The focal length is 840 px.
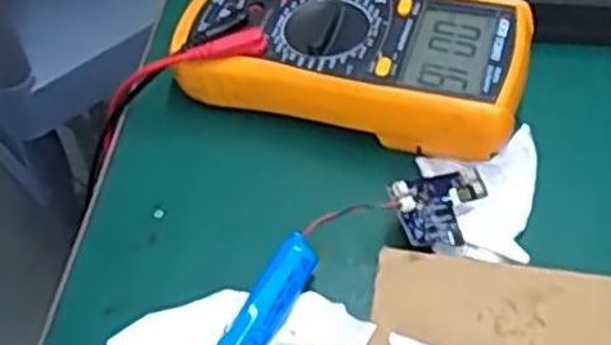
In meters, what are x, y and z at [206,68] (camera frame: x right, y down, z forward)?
(-0.050, -0.053, 0.428)

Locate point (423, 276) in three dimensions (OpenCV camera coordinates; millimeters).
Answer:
(54, 47, 380)

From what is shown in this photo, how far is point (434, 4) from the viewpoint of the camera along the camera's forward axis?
0.438 m

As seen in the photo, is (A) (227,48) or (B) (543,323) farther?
(A) (227,48)

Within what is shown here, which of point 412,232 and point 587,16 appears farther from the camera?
point 587,16

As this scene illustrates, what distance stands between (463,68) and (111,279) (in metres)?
0.196

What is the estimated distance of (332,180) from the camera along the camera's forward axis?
0.428 meters

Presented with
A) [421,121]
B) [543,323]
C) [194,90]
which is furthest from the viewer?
[194,90]

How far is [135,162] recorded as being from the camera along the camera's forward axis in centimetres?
43.9

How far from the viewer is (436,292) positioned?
374 mm

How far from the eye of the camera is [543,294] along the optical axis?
37.4cm

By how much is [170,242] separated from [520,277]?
16.4 cm

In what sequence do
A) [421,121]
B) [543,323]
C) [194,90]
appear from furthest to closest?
[194,90], [421,121], [543,323]

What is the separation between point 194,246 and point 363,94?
108mm

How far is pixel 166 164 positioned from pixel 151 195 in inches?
0.90

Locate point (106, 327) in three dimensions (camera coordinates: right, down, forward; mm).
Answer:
(-88, 68, 382)

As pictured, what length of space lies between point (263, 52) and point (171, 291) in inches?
5.06

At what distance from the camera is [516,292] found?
0.374 metres

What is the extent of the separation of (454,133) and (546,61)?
108mm

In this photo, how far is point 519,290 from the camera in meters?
0.375

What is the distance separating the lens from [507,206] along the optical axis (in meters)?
0.420

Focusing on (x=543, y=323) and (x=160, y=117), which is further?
(x=160, y=117)

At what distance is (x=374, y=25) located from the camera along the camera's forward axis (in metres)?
0.435
